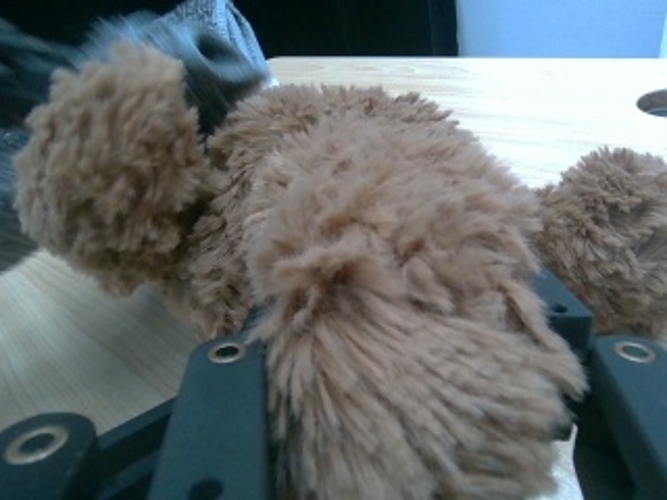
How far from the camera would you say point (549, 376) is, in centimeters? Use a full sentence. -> The estimated depth of point (549, 376) from the camera is 6.6 centimeters.
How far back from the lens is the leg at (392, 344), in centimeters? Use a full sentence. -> The leg at (392, 344) sits 6.8 centimeters from the camera.
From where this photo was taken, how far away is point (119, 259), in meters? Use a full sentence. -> In camera coordinates, point (119, 259) has a depth of 0.138 meters.
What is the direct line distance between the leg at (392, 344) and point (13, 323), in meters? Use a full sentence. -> The actual distance between the leg at (392, 344) and point (13, 323) is close to 0.351 meters.
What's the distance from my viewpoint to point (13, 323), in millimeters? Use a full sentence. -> The camera sees point (13, 323) at a depth of 329 millimeters.
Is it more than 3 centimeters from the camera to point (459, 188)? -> Yes
